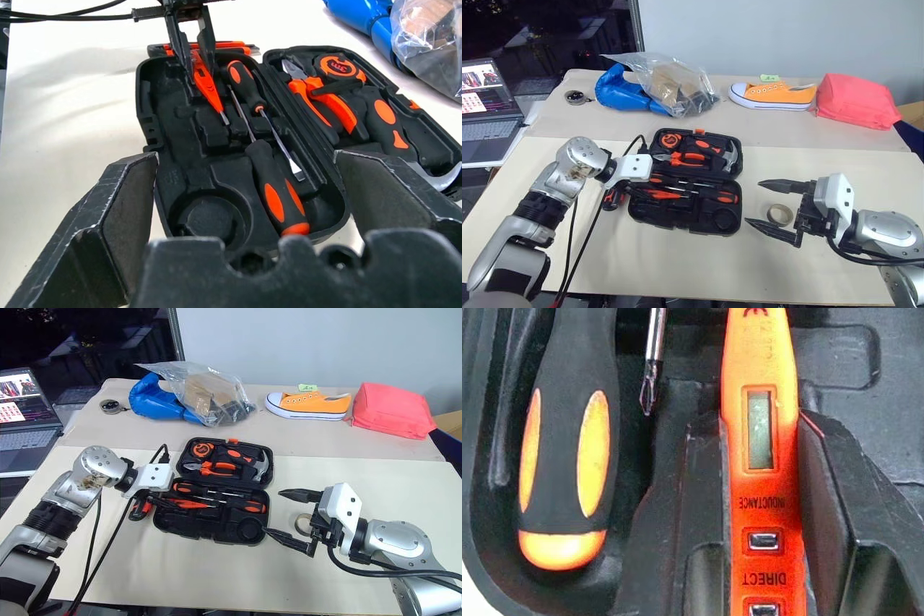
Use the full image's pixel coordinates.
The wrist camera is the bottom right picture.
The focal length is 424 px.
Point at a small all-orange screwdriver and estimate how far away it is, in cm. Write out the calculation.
Position in the image: (754, 412)
Opposite edges: (722, 396), (797, 393)
Size in the image = √((797 - 722)² + (396 - 393)²) = 75 px
Real size ≈ 1.6 cm
Distance from the camera = focal length · real size / size in the image = 424 · 1.6 / 75 = 9.0 cm
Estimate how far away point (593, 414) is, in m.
0.10
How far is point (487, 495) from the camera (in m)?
0.10
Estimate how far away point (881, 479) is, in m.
0.07
